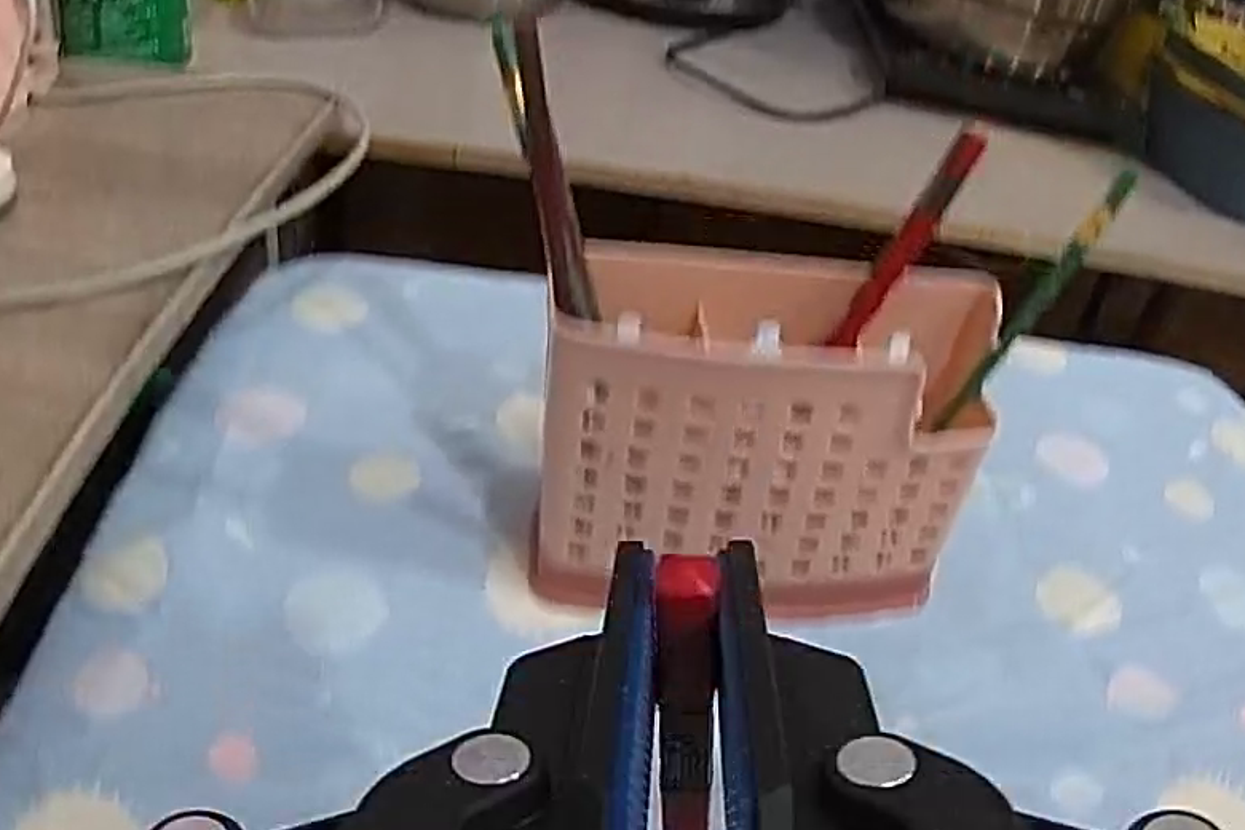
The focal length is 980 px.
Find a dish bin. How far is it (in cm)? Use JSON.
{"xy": [695, 425], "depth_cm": 36.0}
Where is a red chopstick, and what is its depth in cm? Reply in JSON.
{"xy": [969, 144], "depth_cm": 38.0}
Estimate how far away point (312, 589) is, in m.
0.393
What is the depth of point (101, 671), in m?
0.331
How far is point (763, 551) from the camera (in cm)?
40.1
